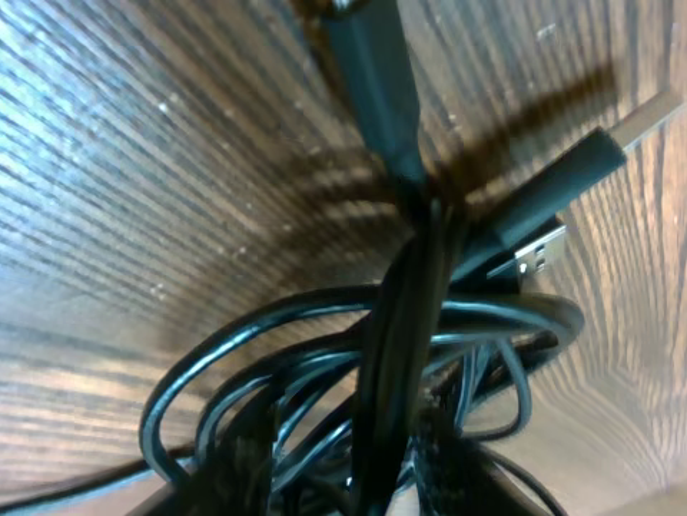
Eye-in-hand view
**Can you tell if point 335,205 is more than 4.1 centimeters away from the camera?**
Yes.

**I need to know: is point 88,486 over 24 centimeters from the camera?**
No.

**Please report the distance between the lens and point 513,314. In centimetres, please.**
10.0 centimeters.

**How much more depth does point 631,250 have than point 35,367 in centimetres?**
2.9 centimeters.

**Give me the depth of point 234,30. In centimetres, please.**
6.4 centimeters.

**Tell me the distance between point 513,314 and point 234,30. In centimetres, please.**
7.7 centimeters.

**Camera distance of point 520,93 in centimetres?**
8.3 centimeters.

